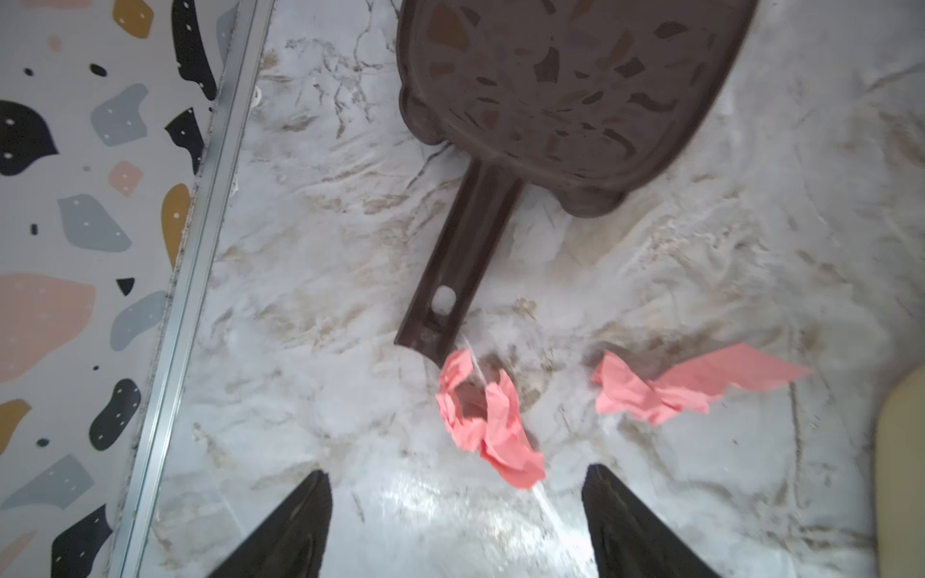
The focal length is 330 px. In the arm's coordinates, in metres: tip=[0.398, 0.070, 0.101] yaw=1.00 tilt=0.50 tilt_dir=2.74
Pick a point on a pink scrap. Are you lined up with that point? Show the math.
Pink scrap: at (487, 425)
Spot straight below the gripper: (465, 413)
Error right in the picture ~ 0.010 m
Error up in the picture ~ -0.005 m
Picture right, in the arm's axes = (cos(yaw), sin(yaw)) = (cos(1.00), sin(1.00)) = (0.540, 0.841)
Picture up, in the arm's axes = (-sin(yaw), cos(yaw)) = (-0.841, 0.540)
Move = error right * picture right + error up * picture up = 0.010 * (0.540, 0.841) + (-0.005) * (-0.841, 0.540) = (0.010, 0.006) m
Goal = tip + move = (0.398, 0.070) + (0.010, 0.006) = (0.408, 0.076) m
Length of the move = sqrt(0.010**2 + 0.006**2) = 0.012 m
Lined up (within 0.02 m)? 0.012 < 0.02, so yes
